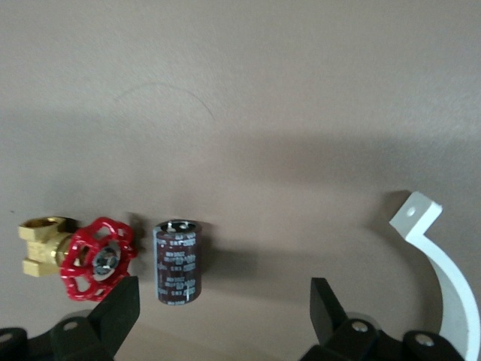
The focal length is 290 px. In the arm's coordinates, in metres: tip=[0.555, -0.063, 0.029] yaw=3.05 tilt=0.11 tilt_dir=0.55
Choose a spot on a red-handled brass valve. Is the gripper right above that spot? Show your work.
Red-handled brass valve: pixel (94, 257)
Spot straight below the gripper: (232, 265)
Offset right in the picture ≈ -0.072 m
Offset up in the picture ≈ 0.021 m
Picture right, in the arm's axes = (cos(yaw), sin(yaw)) = (cos(3.05), sin(3.05)) = (-0.996, 0.091)
Picture up, in the arm's axes = (-sin(yaw), cos(yaw)) = (-0.091, -0.996)
Move = offset right × picture right + offset up × picture up = -0.072 × (-0.996, 0.091) + 0.021 × (-0.091, -0.996) = (0.070, -0.027) m
Goal = tip + move = (0.555, -0.063) + (0.070, -0.027) = (0.625, -0.090) m
Length of the move = √(0.070² + (-0.027)²) = 0.075 m
Lined up (within 0.02 m)? 0.075 ≥ 0.02, so no
